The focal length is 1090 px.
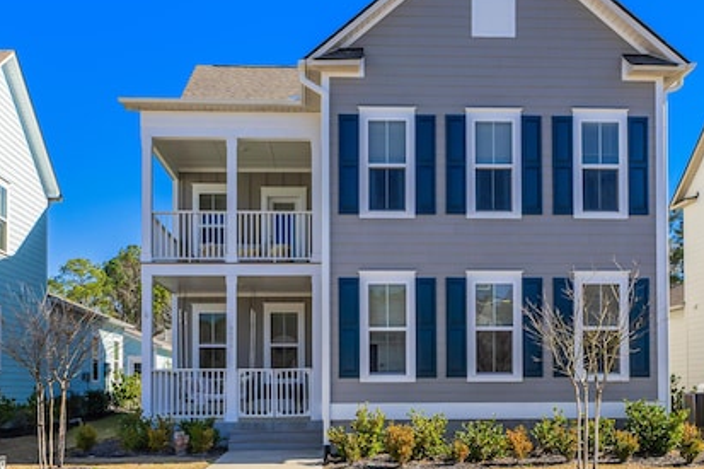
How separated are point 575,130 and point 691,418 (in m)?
8.55

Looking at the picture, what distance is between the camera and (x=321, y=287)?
1996 cm

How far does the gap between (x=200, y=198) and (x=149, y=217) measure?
4110 millimetres

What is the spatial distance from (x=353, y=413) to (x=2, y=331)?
1021 centimetres

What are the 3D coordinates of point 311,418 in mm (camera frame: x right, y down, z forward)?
(-727, 3307, 19849)

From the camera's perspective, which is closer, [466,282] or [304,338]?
[466,282]

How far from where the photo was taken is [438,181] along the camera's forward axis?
19048mm

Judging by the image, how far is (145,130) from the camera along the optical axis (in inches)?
788

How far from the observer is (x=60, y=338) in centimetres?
1705

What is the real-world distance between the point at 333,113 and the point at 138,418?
6318mm

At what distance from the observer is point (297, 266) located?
19.8m

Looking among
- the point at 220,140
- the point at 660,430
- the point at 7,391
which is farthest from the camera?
the point at 7,391

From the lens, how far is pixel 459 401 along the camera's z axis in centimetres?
1882

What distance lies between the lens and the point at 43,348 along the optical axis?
1680 cm

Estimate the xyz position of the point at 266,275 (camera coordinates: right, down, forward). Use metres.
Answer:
(-1.54, 0.74, 20.07)

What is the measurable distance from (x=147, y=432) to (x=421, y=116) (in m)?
7.15

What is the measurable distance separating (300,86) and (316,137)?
5.84ft

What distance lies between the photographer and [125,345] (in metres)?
44.0

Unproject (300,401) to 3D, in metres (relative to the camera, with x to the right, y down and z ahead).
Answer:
(-0.94, 3.08, 20.39)

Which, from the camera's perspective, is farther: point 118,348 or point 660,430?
point 118,348

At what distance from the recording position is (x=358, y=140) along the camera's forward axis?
19074mm

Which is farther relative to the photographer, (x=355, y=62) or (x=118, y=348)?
(x=118, y=348)

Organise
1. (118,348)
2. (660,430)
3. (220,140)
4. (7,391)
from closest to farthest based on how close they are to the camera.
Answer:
(660,430) < (220,140) < (7,391) < (118,348)
